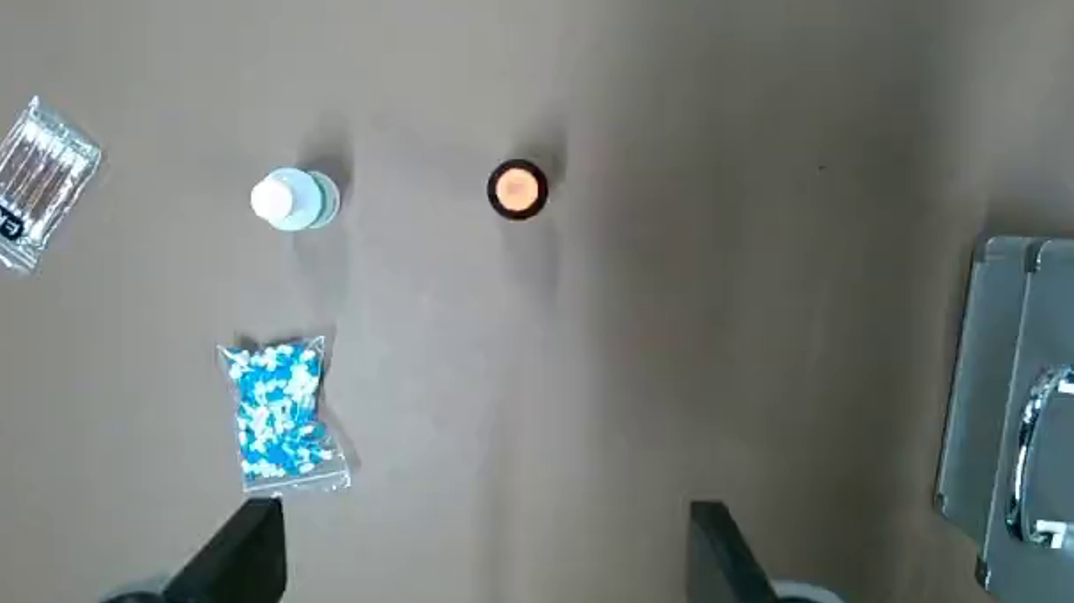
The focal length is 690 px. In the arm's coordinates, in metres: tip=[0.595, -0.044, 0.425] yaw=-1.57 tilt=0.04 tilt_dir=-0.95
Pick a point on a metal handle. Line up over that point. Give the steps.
Metal handle: at (1041, 395)
Spot straight below the gripper: (509, 297)
Gap right in the image ≈ 0.298 m
Gap up in the image ≈ -0.033 m
Image right, in the arm's axes = (cos(yaw), sin(yaw)) = (cos(-1.57), sin(-1.57)) = (0.001, -1.000)
Image up, in the arm's axes = (-sin(yaw), cos(yaw)) = (1.000, 0.001)
Move = gap right × image right + gap up × image up = 0.298 × (0.001, -1.000) + (-0.033) × (1.000, 0.001) = (-0.033, -0.298) m
Goal = tip + move = (0.595, -0.044) + (-0.033, -0.298) = (0.562, -0.342) m
Length of the move = √((-0.033)² + (-0.298)²) = 0.300 m
Lined up to begin with (within 0.02 m)? 0.300 ≥ 0.02, so no
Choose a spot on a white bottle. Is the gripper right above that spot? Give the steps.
White bottle: at (294, 198)
Spot straight below the gripper: (509, 297)
Gap right in the image ≈ -0.148 m
Gap up in the image ≈ 0.081 m
Image right, in the arm's axes = (cos(yaw), sin(yaw)) = (cos(-1.57), sin(-1.57)) = (0.001, -1.000)
Image up, in the arm's axes = (-sin(yaw), cos(yaw)) = (1.000, 0.001)
Move = gap right × image right + gap up × image up = -0.148 × (0.001, -1.000) + 0.081 × (1.000, 0.001) = (0.081, 0.148) m
Goal = tip + move = (0.595, -0.044) + (0.081, 0.148) = (0.676, 0.104) m
Length of the move = √(0.081² + 0.148²) = 0.169 m
Lined up (within 0.02 m)? 0.169 ≥ 0.02, so no
